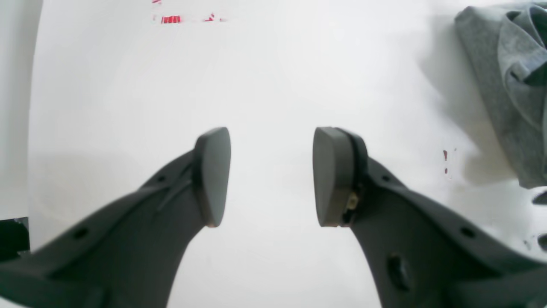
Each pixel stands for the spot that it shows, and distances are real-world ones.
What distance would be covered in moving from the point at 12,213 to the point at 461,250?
375 mm

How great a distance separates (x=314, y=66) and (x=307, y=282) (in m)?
0.215

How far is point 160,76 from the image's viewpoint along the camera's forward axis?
0.252 meters

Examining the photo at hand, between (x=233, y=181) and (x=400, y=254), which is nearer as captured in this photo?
(x=400, y=254)

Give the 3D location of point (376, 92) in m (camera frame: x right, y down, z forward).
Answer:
(0.100, -0.065, 0.235)

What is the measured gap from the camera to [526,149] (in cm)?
21.2

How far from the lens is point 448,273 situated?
0.175ft

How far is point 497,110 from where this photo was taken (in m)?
0.221

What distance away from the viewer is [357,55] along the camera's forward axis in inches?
9.43

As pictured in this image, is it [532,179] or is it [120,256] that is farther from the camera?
[532,179]

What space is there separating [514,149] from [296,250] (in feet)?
0.750

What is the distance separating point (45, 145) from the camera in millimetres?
243

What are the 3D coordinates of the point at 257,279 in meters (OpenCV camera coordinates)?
(-0.020, 0.119, 0.224)

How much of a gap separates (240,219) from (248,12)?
221 millimetres

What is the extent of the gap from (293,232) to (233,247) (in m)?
0.060

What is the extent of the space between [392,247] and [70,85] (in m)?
0.340

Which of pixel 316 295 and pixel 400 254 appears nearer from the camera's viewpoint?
pixel 400 254

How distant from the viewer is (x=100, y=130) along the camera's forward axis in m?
0.246

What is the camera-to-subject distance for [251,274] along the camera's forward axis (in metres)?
0.225

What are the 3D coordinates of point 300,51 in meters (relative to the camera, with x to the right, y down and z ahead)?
(0.023, -0.110, 0.244)

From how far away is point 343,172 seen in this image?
0.273 ft
